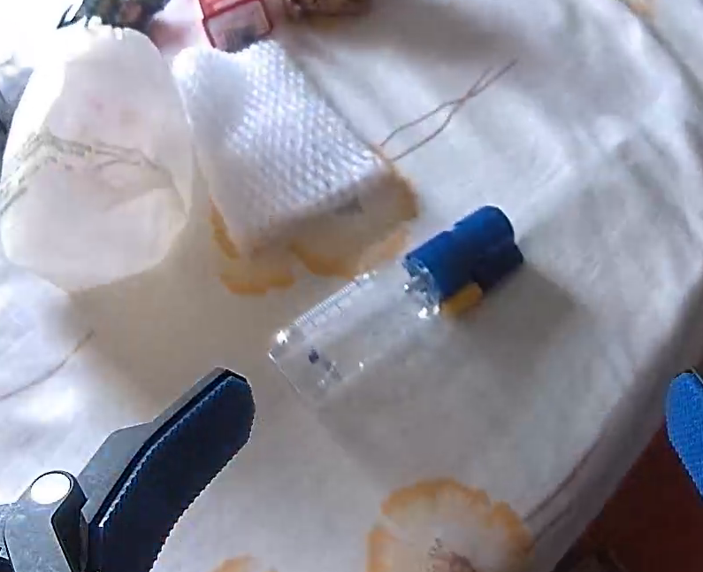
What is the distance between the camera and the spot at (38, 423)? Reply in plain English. Looks like 21.5 cm.
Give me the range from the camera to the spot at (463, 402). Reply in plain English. The depth is 18.8 cm.
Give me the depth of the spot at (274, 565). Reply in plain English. Looks like 17.1 cm.
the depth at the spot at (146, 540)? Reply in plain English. Close to 8.0 cm.
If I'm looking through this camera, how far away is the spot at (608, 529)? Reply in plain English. The spot at (608, 529) sits about 49.7 cm away.
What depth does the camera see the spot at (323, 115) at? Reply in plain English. The spot at (323, 115) sits about 25.7 cm away.
